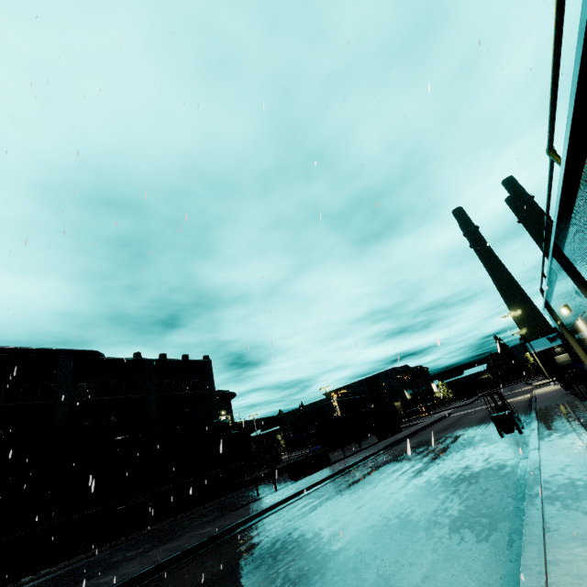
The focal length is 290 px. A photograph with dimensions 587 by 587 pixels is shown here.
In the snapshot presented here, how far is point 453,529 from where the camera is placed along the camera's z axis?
696cm

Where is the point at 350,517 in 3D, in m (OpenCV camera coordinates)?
(1.97, 7.71, 10.09)

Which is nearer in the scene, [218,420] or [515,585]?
[515,585]

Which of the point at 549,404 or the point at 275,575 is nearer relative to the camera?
the point at 275,575

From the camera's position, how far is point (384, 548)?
7066 mm

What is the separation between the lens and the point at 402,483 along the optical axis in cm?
1259

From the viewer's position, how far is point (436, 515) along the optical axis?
8.14 metres

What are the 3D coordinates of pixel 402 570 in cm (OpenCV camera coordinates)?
(216, 552, 584)

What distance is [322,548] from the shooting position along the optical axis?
8188 millimetres

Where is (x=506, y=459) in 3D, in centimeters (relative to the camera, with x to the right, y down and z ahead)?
(836, 652, 1150)

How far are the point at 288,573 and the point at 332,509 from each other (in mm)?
5208

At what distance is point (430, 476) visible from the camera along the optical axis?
1241 cm

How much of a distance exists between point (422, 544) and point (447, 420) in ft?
119

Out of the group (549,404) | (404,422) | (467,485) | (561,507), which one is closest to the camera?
(561,507)

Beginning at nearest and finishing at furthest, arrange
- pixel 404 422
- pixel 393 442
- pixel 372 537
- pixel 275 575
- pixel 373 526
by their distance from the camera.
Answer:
pixel 275 575 < pixel 372 537 < pixel 373 526 < pixel 393 442 < pixel 404 422

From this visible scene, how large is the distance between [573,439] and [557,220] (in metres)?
9.57

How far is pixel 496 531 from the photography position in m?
6.29

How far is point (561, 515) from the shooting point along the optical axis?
219 inches

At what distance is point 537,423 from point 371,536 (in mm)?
13105

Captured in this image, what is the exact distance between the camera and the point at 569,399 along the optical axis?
2117cm

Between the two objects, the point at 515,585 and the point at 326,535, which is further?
the point at 326,535

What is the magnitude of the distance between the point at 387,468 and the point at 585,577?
14842mm

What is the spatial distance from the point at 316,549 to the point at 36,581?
1559 cm
